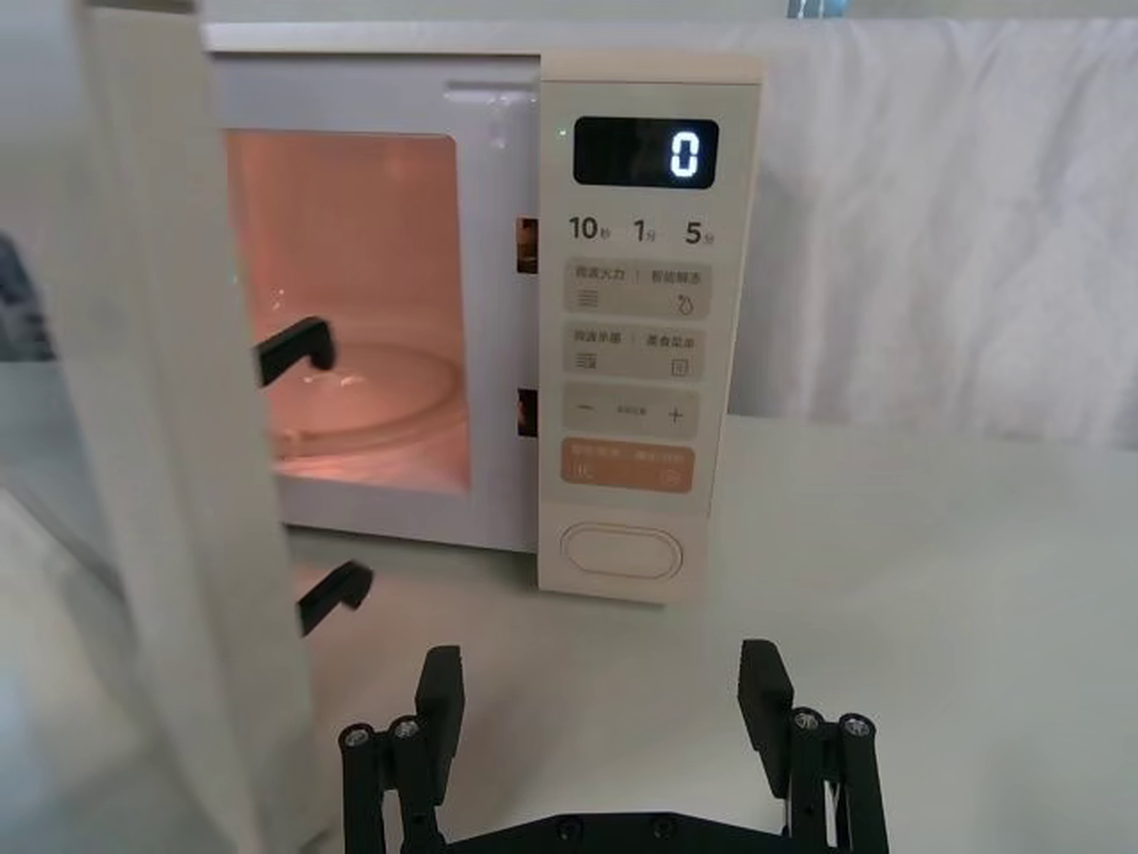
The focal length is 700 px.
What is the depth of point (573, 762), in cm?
27.4
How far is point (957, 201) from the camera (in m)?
0.565
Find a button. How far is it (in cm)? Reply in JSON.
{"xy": [621, 552], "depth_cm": 32.9}
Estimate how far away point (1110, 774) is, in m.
0.275
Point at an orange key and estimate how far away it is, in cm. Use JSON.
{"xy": [625, 467], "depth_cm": 31.0}
